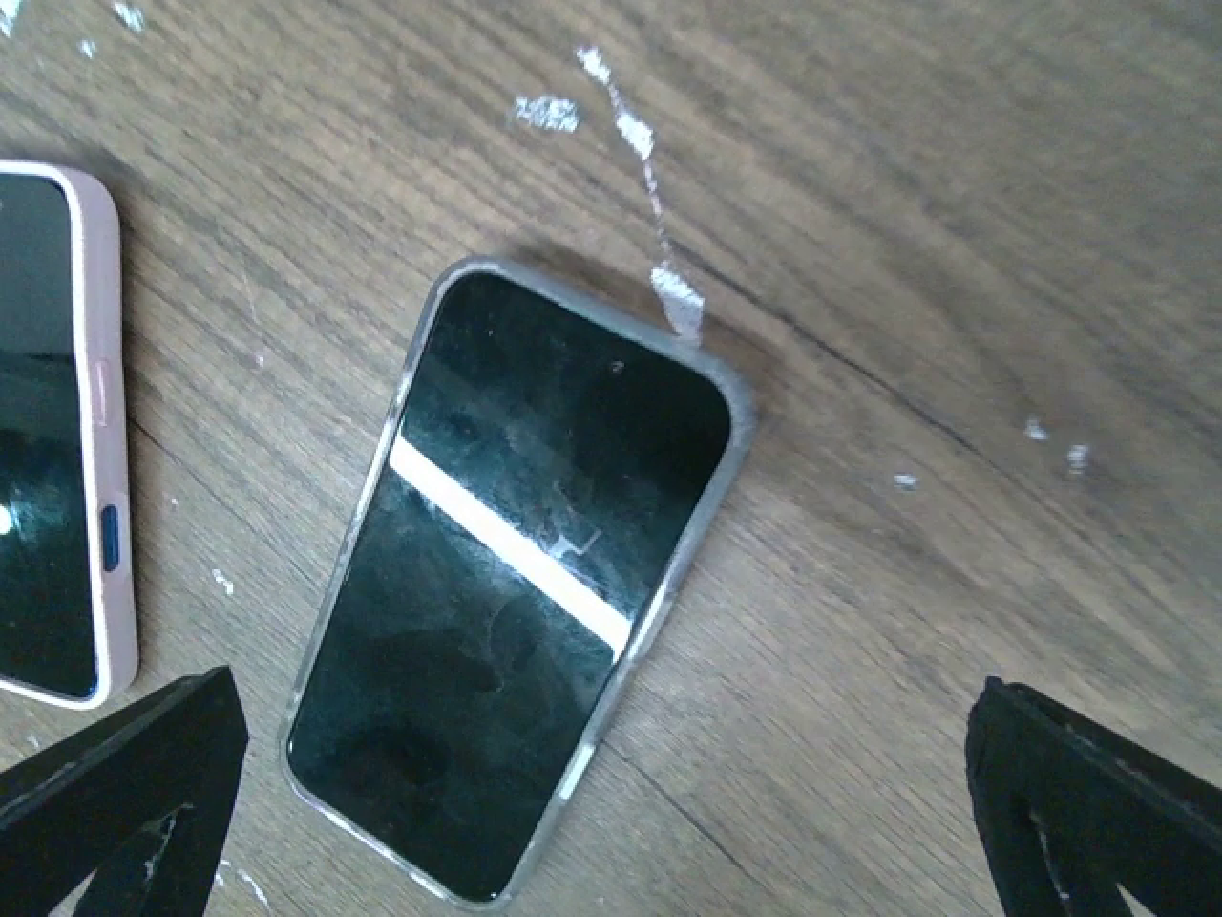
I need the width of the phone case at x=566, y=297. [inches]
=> About 2.9in, judging by the image.
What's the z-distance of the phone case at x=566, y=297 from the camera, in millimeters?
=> About 153mm from the camera.
